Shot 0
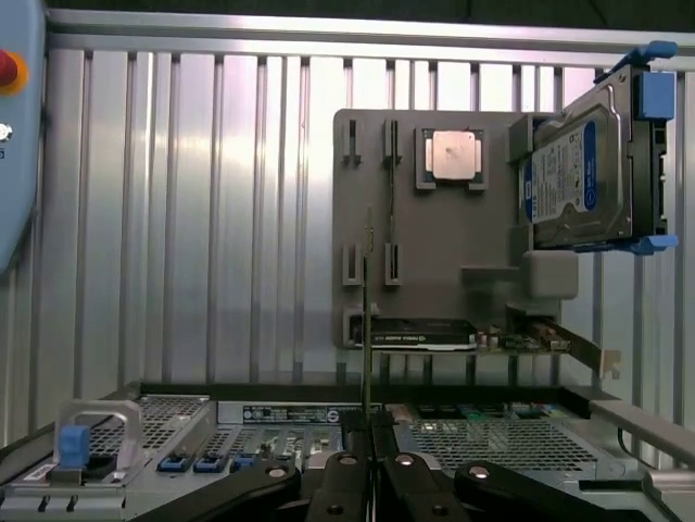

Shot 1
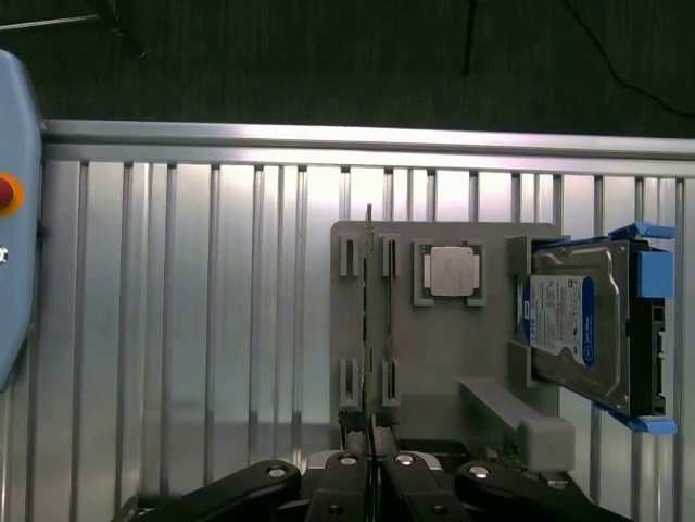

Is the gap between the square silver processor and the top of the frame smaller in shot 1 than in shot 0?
No.

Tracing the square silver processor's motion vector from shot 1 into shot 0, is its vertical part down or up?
Up.

